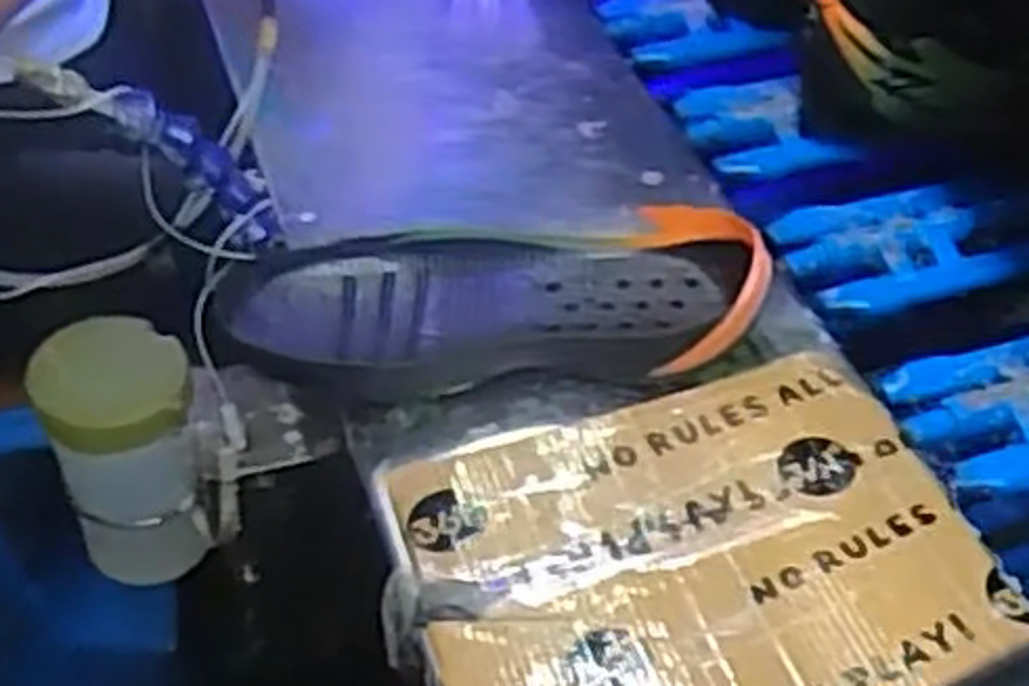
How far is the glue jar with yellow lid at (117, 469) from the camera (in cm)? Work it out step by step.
Opposite edges: (91, 318), (167, 584)
True size ≈ 14.4 cm
Size in pixels = √((167 - 91)² + (584 - 318)²) = 277 px
Focal length ≈ 1300 px
Depth = focal length × true size / size in pixels = 1300 × 14.4 / 277 = 67.6 cm
